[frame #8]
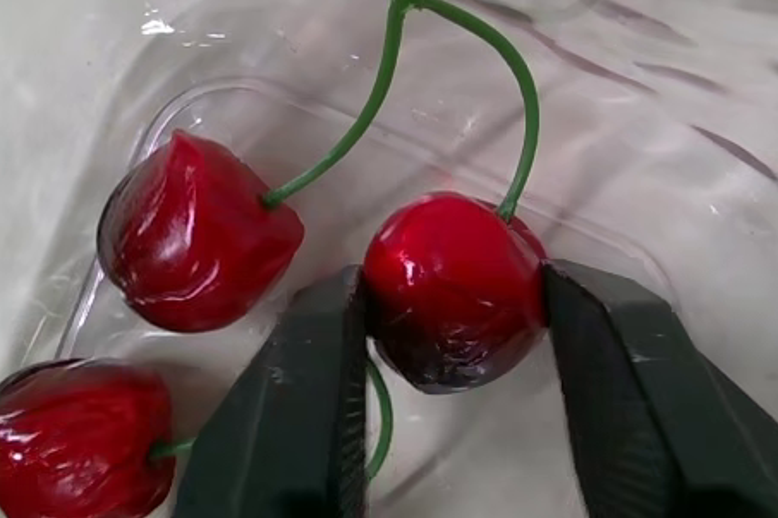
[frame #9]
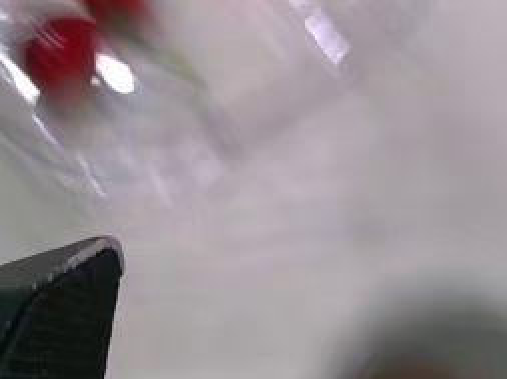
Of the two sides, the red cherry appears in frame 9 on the left.
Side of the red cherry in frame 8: left.
